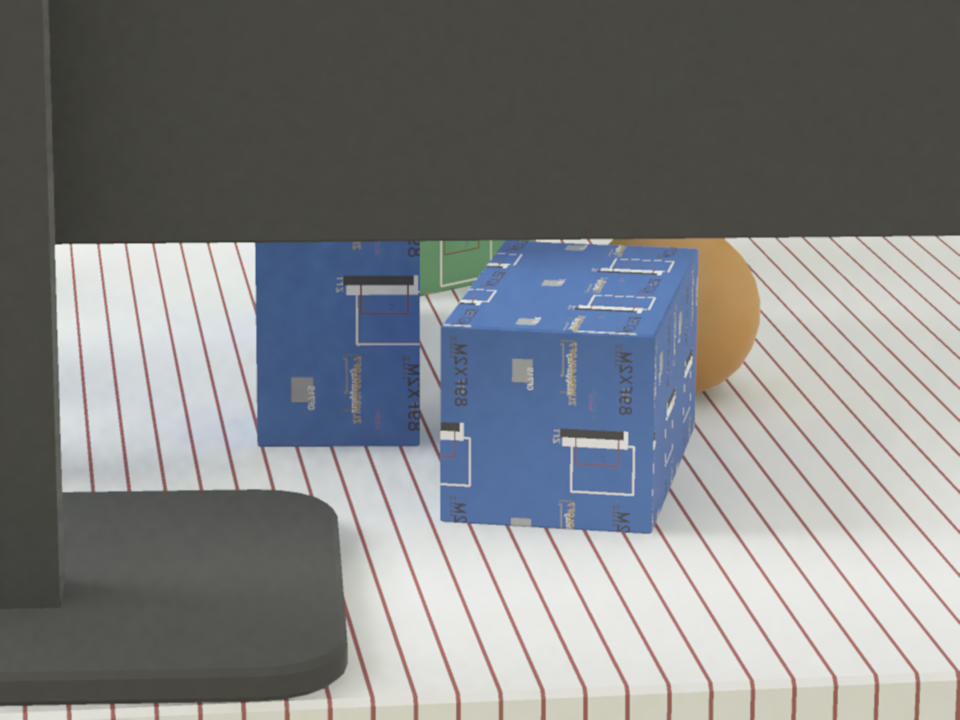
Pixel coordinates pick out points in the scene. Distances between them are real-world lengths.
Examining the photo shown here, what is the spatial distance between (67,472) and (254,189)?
20.1cm

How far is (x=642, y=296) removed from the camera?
109.8 cm

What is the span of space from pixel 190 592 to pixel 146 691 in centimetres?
6.8

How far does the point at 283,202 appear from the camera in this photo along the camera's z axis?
0.965m

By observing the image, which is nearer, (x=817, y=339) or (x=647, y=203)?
(x=647, y=203)

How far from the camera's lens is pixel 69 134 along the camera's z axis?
95.6 centimetres

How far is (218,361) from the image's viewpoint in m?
1.270

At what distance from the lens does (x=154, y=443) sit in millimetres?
1163

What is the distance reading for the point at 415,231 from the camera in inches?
38.19

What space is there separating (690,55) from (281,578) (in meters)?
0.197

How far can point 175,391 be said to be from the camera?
4.030ft

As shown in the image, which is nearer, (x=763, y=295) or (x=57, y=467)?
(x=57, y=467)

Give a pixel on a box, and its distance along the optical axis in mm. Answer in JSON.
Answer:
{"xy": [568, 386], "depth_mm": 1058}

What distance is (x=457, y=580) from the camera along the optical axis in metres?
1.021

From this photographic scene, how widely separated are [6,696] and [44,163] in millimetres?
148

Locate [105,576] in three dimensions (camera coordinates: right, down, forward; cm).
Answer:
(-11.2, 6.4, 99.2)

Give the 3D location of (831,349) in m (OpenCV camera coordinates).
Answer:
(0.136, -0.004, 1.292)

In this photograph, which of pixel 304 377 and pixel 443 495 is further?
pixel 304 377
